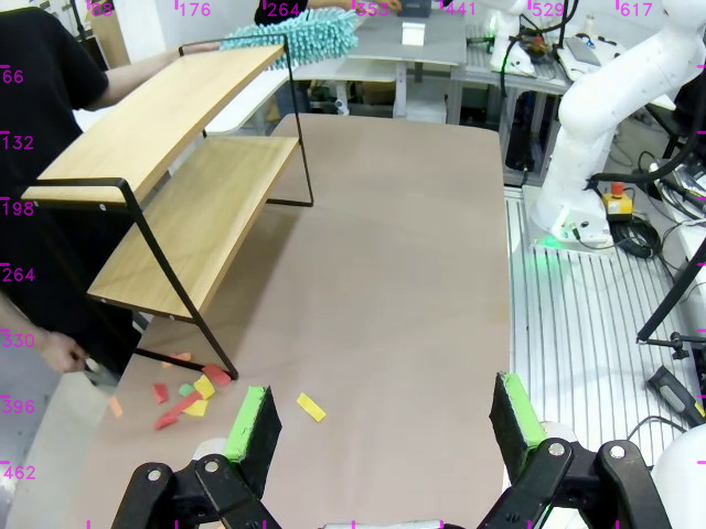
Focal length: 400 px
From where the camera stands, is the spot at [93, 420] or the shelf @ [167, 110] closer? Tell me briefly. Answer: The shelf @ [167, 110], by the look of it.
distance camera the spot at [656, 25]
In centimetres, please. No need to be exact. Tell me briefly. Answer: Around 255cm.
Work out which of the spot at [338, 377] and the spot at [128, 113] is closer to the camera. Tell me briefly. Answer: It looks like the spot at [128, 113] is nearer.
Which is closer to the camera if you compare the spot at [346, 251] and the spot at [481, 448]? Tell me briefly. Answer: That's the spot at [481, 448].
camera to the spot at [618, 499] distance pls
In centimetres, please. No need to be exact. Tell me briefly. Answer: 7cm.
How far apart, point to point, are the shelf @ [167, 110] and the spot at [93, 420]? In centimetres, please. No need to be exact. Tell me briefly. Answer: I get 144cm.
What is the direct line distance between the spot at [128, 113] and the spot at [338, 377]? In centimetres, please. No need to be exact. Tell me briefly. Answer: Around 47cm, point to point.
